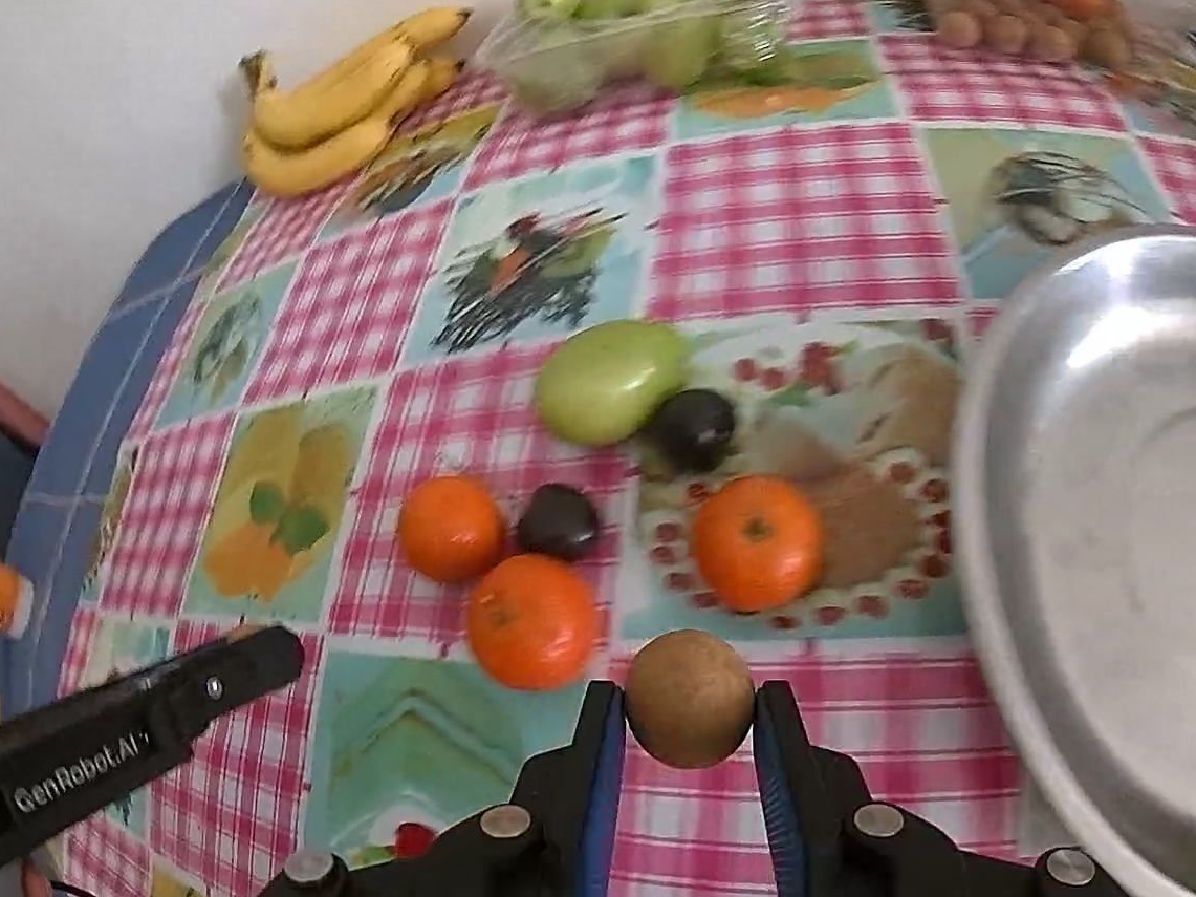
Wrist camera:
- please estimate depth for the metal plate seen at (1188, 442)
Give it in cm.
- About 17.2 centimeters.
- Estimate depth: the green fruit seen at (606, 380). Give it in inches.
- About 7.9 inches.
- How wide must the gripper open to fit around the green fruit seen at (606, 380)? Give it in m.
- About 0.052 meters.
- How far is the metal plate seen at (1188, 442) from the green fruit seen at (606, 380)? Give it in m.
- About 0.204 meters.
